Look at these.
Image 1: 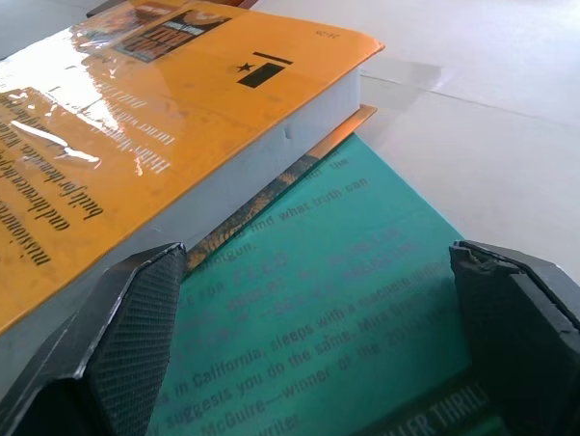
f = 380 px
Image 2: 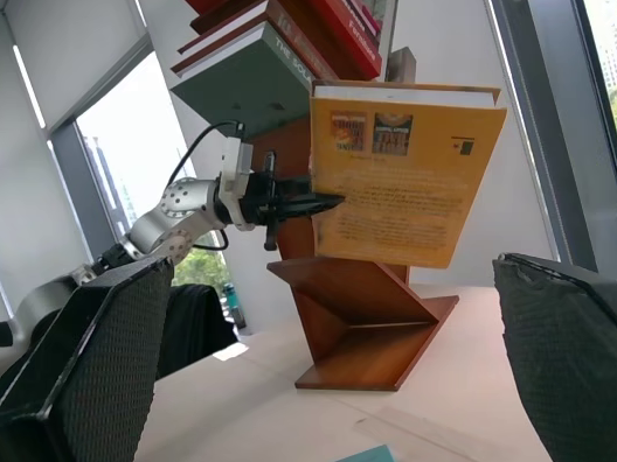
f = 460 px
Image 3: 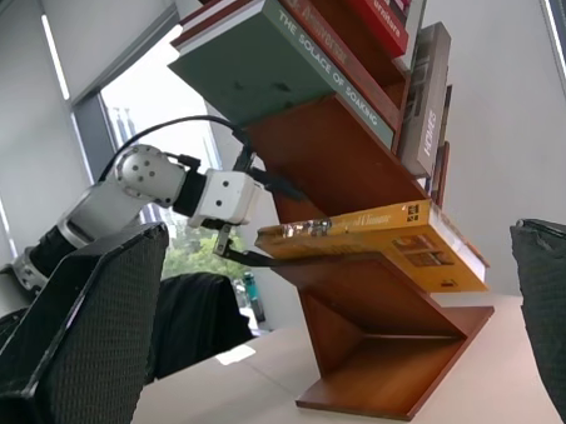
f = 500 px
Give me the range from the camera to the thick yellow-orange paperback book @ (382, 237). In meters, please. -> 0.479
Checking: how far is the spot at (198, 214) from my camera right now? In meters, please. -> 0.507
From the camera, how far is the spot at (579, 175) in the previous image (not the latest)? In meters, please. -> 0.907
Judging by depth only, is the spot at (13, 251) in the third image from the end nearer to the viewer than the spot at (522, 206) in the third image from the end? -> yes
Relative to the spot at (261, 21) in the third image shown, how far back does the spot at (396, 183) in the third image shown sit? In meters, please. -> 0.139
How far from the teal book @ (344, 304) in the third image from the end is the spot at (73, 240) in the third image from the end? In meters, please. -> 0.073
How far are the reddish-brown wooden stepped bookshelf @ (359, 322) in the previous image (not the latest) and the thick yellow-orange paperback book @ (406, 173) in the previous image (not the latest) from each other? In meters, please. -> 0.393
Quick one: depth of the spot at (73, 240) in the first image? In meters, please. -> 0.098
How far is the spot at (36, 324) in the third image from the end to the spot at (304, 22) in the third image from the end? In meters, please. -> 0.154
